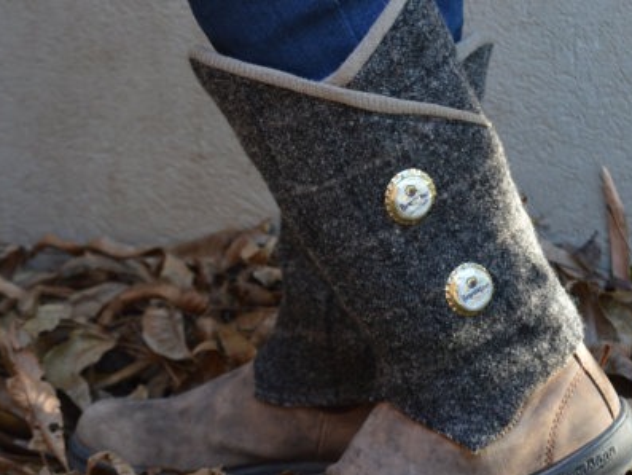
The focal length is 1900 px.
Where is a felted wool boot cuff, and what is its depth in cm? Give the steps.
Pixel: (320, 321)
Edges: (282, 404), (473, 34)
Apparent span = √((473 − 282)² + (404 − 34)²) = 416 px
Actual span ≈ 25.7 cm
Distance = focal length × actual span ÷ apparent span = 1900 × 25.7 ÷ 416 = 117.4 cm
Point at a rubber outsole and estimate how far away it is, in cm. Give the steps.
Pixel: (236, 471)
Edges: (67, 455), (322, 471)
Apparent span = √((322 − 67)² + (471 − 455)²) = 256 px
Actual span ≈ 16.3 cm
Distance = focal length × actual span ÷ apparent span = 1900 × 16.3 ÷ 256 = 121.0 cm
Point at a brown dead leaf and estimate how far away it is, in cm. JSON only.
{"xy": [32, 394], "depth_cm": 125.6}
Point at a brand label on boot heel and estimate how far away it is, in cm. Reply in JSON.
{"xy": [586, 467], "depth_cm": 109.6}
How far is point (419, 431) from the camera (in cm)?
108.2
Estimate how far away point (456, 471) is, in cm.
108.3
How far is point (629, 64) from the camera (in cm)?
130.6
